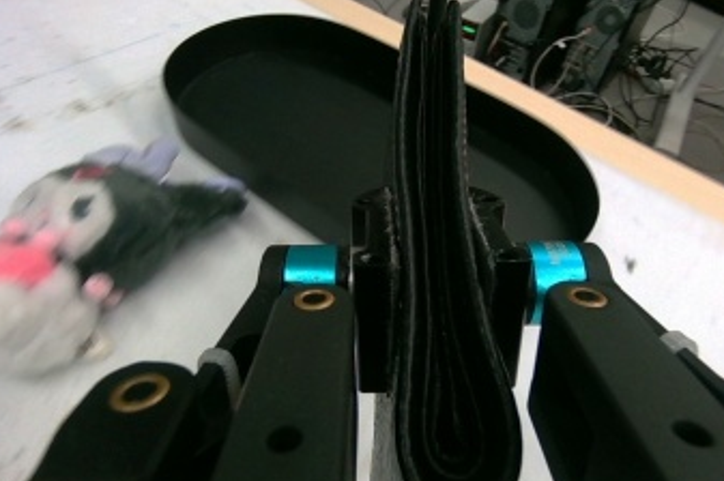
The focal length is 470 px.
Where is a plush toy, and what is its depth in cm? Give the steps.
Location: (97, 224)
Edges: (21, 193), (119, 298)
Span in the image = √((119 − 21)² + (298 − 193)²) = 144 px
Actual span ≈ 6.1 cm
Distance from the camera = focal length × actual span / span in the image = 470 × 6.1 / 144 = 19.9 cm
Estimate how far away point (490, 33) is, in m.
1.430
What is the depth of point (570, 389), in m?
0.068
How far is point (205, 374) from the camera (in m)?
0.067
